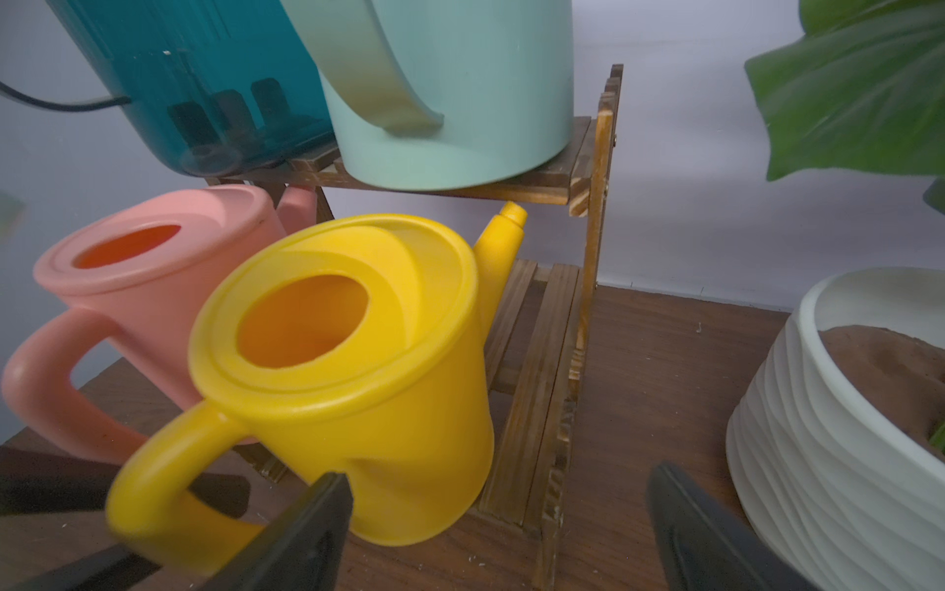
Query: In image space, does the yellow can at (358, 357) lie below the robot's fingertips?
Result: No.
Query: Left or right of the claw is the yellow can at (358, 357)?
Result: Should be left.
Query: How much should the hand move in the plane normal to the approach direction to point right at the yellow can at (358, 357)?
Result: The gripper should go 4 centimeters to the left and 3 centimeters up.
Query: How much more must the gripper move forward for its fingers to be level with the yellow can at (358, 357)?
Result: Still 2 centimeters.
